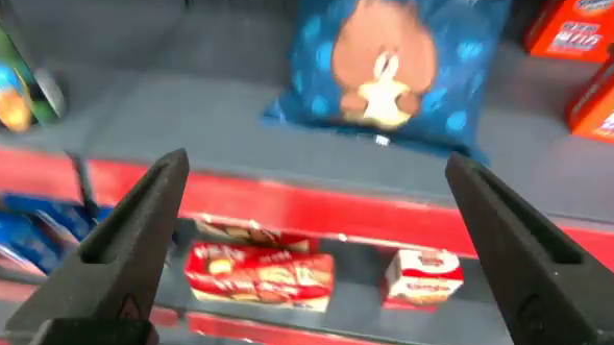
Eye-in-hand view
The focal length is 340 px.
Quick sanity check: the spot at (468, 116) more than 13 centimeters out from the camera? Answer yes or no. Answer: yes
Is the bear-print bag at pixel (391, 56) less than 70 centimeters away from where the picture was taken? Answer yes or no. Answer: yes
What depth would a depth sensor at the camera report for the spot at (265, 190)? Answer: 29.3 centimeters
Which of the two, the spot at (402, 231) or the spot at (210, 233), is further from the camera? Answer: the spot at (210, 233)
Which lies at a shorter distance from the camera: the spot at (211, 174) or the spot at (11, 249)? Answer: the spot at (211, 174)
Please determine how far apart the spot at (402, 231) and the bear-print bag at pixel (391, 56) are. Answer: 15.2 centimeters
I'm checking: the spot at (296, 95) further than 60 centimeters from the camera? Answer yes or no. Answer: no
